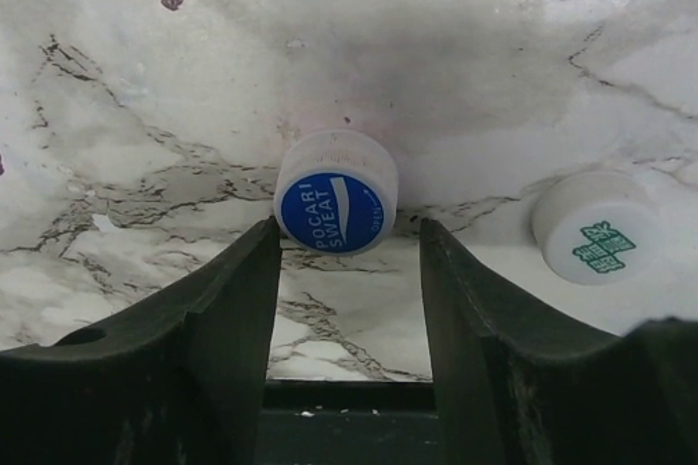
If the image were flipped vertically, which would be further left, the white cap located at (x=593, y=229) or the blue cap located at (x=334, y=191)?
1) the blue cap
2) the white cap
1

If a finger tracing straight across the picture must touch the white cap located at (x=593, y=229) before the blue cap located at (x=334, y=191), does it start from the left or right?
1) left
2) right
2

